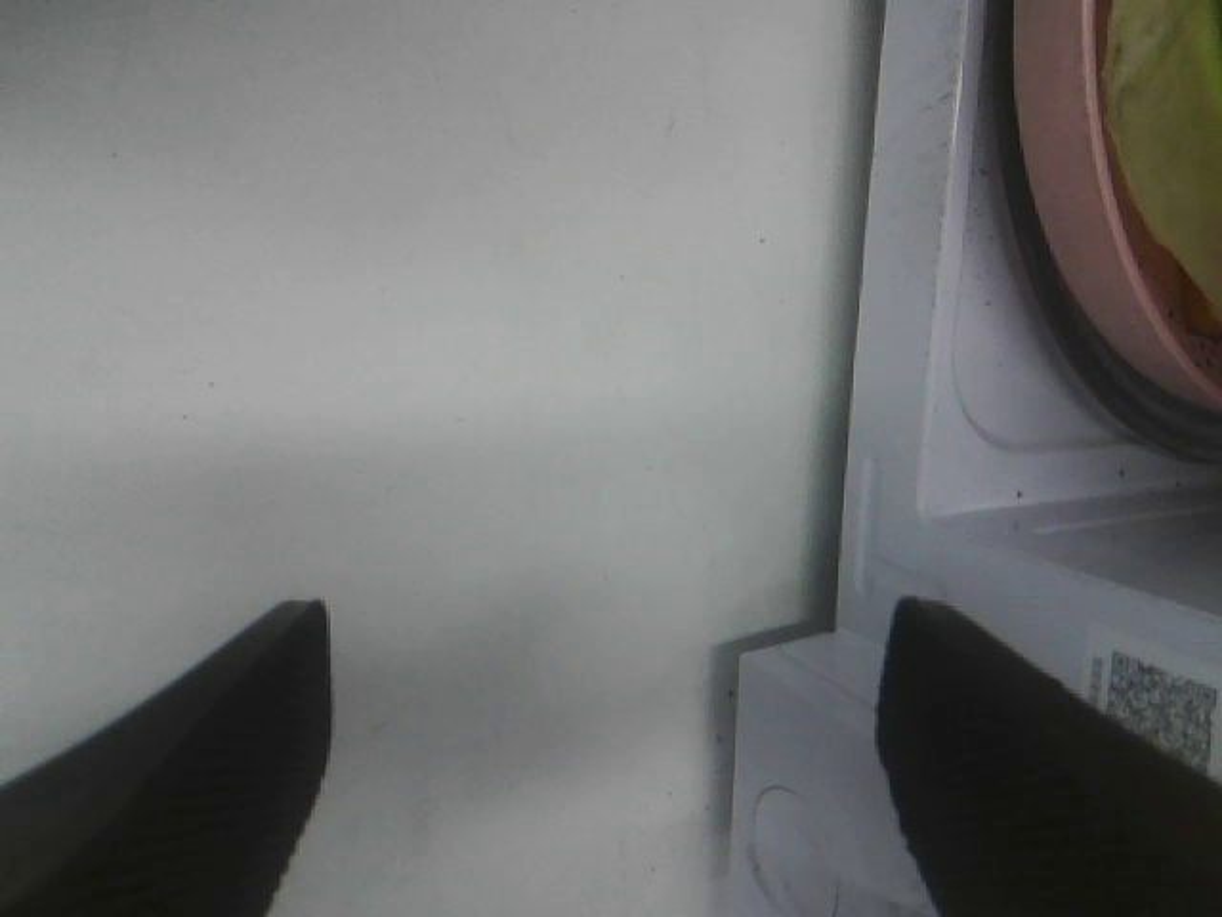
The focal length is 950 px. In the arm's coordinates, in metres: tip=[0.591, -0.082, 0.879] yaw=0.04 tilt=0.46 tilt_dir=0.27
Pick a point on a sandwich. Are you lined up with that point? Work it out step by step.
Sandwich: pixel (1169, 106)
Going straight down, the gripper lands at: (367, 423)
Error right in the image ~ 0.186 m
Error up in the image ~ 0.078 m
Image right, in the arm's axes = (cos(yaw), sin(yaw)) = (cos(0.04), sin(0.04)) = (0.999, 0.040)
Image up, in the arm's axes = (-sin(yaw), cos(yaw)) = (-0.040, 0.999)
Move = error right * image right + error up * image up = 0.186 * (0.999, 0.040) + 0.078 * (-0.040, 0.999) = (0.183, 0.085) m
New position = tip + move = (0.591, -0.082) + (0.183, 0.085) = (0.774, 0.003) m
Distance to move = sqrt(0.183**2 + 0.085**2) = 0.202 m
Lined up (within 0.02 m)? 0.202 >= 0.02, so no
